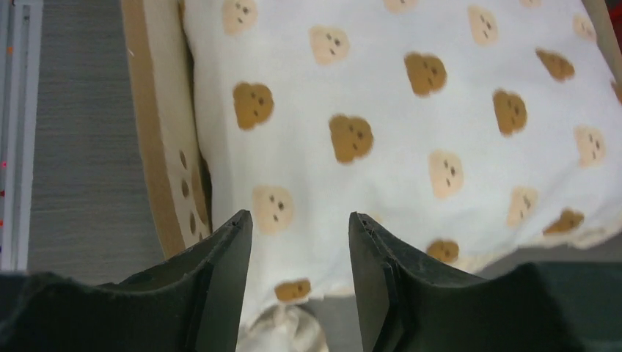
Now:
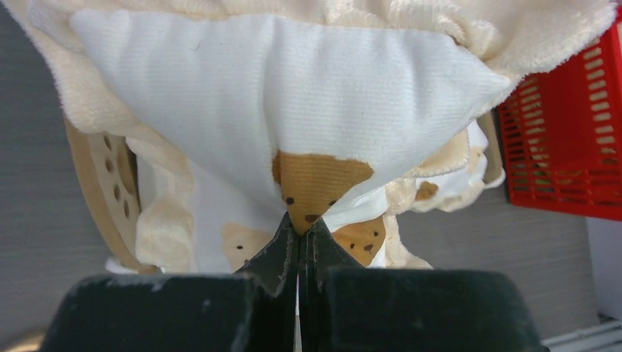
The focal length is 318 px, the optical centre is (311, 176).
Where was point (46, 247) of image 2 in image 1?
[107, 278]
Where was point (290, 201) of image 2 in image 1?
moved
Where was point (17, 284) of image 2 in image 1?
hidden
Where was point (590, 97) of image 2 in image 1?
out of view
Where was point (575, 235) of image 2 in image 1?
out of view
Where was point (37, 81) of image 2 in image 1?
[107, 97]
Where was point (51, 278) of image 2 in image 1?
hidden
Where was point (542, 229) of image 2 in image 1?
out of view
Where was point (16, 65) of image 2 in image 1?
[89, 81]
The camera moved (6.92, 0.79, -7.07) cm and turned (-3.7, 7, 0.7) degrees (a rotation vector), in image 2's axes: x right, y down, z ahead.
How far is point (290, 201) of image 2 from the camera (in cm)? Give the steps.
Match in image 1: it moved, so can't triangulate
Estimated depth: about 11.0 cm
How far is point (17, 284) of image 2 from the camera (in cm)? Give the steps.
Match in image 1: hidden, so can't triangulate
Estimated depth: about 42.5 cm
